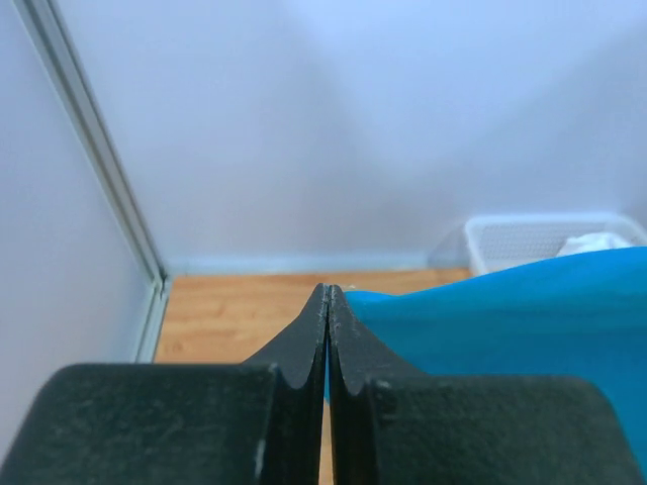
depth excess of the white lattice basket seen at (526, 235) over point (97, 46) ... 11.2 inches.
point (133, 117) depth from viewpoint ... 21.3 inches.
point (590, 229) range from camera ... 30.0 inches.
